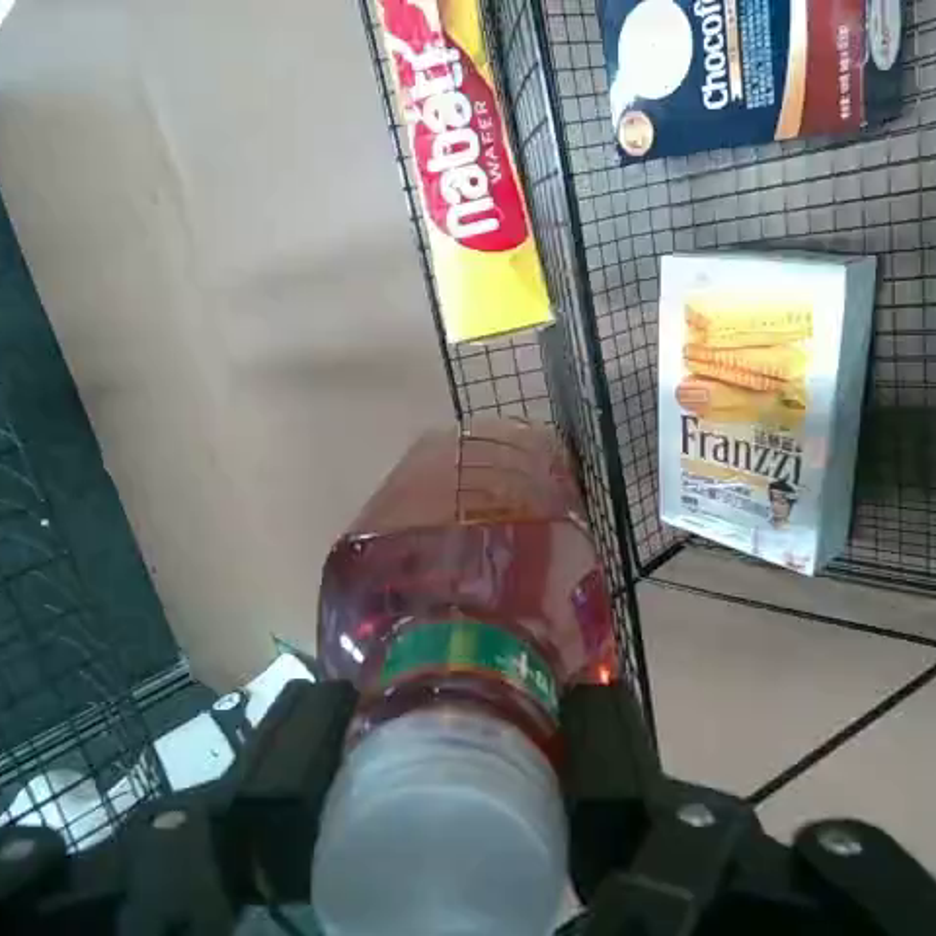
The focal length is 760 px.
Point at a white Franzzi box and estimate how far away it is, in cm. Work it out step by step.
Location: (759, 400)
Edges: (755, 556), (768, 254)
Span in the image = sqrt((768 - 755)**2 + (556 - 254)**2) = 302 px
Actual span ~ 15.8 cm
Depth = focal length * actual span / span in the image = 760 * 15.8 / 302 = 39.8 cm
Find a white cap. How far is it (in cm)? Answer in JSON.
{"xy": [443, 831], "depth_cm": 10.0}
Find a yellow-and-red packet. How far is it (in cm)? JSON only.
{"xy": [463, 166], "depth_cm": 23.1}
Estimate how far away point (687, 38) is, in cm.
32.5
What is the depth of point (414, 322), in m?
0.633
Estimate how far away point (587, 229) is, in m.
0.471
